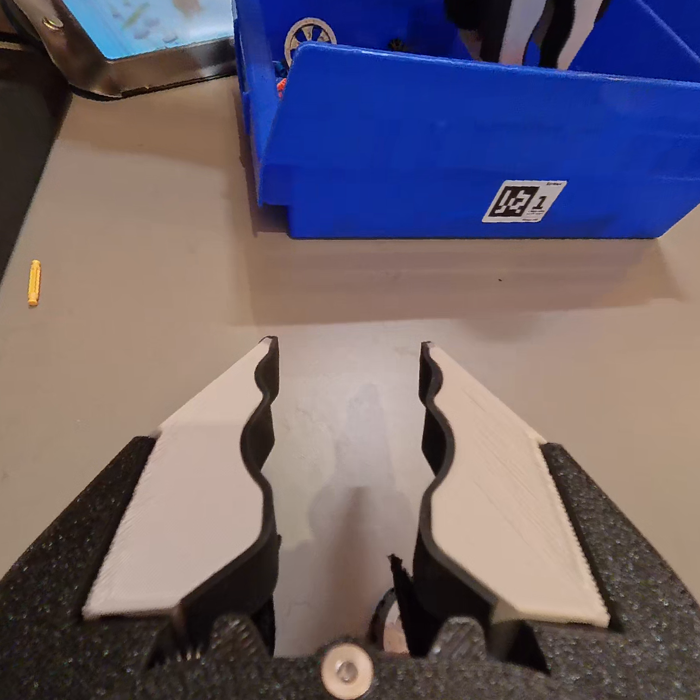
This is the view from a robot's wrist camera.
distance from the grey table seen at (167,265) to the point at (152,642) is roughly 20.9 cm
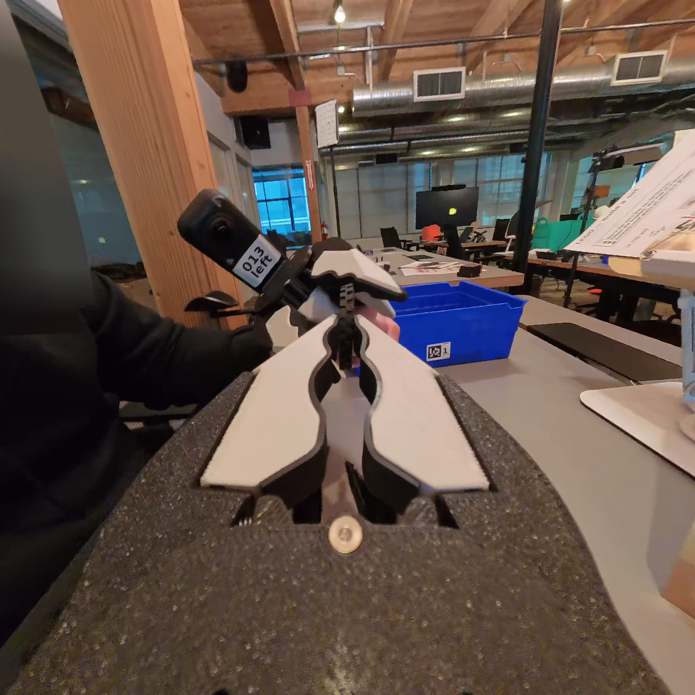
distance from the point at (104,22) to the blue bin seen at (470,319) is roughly 90.5 cm
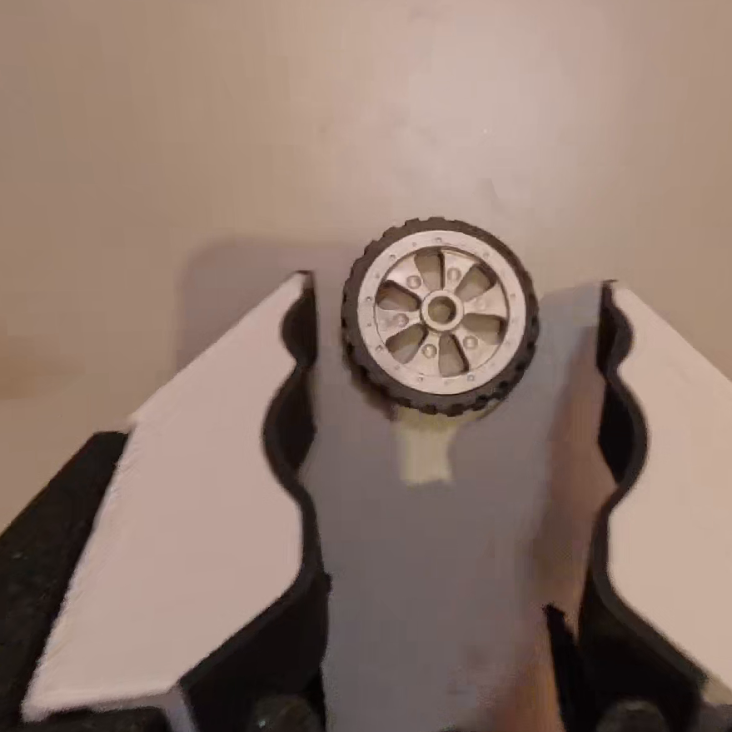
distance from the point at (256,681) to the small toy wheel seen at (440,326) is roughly 9.6 cm
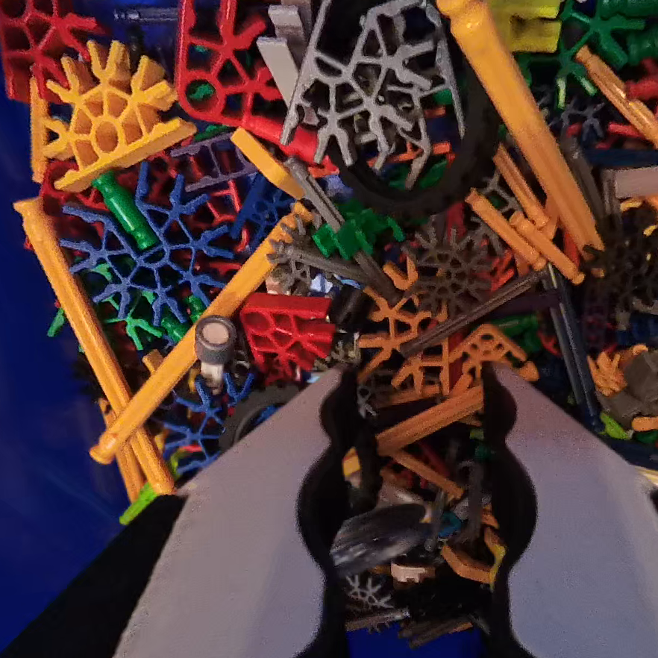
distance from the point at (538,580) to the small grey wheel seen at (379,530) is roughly 9.5 cm
